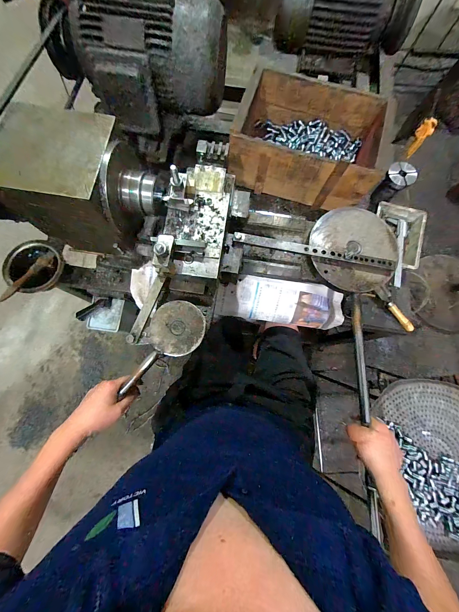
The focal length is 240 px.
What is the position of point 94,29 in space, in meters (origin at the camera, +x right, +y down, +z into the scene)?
(-0.257, -0.528, 0.460)

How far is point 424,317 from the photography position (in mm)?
1303

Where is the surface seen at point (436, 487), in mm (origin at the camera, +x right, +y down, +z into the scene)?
(502, 438, 583)

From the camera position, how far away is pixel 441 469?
59.5 centimetres

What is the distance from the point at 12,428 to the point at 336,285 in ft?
5.283

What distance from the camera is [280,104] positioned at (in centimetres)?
65.6

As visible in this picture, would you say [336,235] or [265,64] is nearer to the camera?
[336,235]

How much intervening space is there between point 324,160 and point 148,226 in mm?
426

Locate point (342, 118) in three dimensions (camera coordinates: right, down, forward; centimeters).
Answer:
(30.2, -50.1, 64.5)

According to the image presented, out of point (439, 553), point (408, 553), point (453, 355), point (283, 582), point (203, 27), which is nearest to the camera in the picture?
point (283, 582)

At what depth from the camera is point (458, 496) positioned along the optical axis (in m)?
0.576

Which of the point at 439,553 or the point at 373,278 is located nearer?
the point at 373,278

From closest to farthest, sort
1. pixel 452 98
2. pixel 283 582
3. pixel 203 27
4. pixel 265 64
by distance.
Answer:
pixel 283 582 → pixel 203 27 → pixel 265 64 → pixel 452 98

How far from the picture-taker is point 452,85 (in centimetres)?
158.4

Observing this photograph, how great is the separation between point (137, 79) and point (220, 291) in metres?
0.461

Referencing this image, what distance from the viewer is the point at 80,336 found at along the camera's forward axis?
50.04 inches

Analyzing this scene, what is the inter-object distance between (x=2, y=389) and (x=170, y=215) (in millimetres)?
1399

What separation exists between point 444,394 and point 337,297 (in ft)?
1.236

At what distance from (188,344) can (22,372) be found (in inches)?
51.09

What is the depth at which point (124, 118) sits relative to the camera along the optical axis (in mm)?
530

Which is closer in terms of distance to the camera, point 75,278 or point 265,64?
point 75,278

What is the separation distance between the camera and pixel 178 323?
0.439 metres

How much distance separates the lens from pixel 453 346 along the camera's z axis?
1301mm
